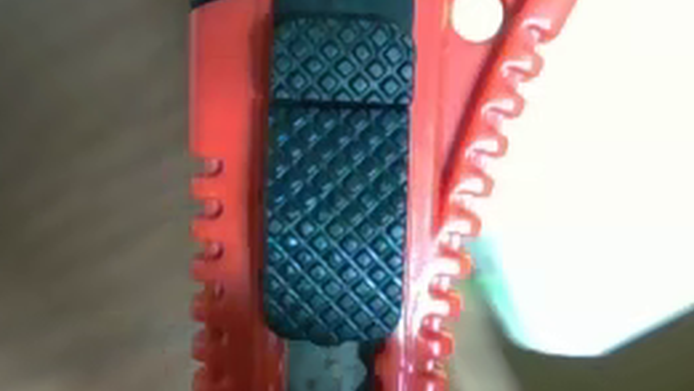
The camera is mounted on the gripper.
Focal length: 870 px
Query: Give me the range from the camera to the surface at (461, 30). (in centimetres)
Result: 8
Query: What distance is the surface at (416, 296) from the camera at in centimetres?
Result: 8
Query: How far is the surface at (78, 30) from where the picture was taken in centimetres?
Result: 28
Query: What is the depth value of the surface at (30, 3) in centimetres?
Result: 28
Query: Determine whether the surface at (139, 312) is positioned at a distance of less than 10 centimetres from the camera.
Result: no
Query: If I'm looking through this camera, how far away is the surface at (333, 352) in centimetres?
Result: 8
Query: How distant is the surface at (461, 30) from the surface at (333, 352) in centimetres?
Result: 3
